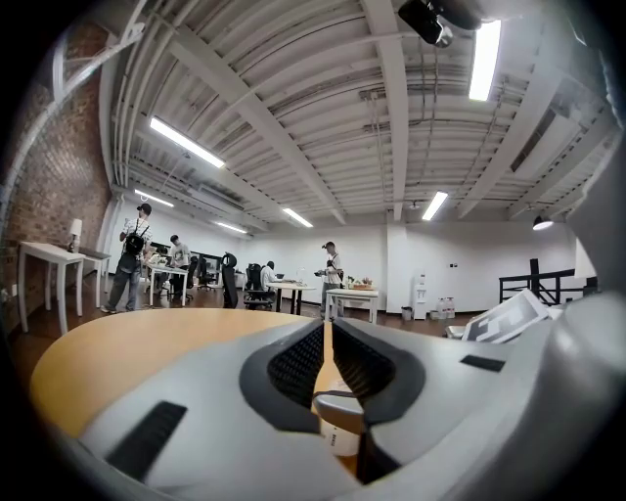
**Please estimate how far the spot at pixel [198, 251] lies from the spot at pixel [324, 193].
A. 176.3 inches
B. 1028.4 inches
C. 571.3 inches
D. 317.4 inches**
A

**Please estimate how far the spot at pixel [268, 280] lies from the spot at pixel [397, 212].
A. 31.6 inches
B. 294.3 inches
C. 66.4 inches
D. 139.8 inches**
D

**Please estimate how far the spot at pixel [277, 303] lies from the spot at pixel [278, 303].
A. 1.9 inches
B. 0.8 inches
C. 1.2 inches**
B

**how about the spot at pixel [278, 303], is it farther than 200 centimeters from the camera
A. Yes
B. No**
A

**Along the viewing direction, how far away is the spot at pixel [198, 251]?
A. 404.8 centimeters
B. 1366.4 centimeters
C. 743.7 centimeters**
A

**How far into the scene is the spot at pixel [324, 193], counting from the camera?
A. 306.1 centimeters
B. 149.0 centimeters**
A

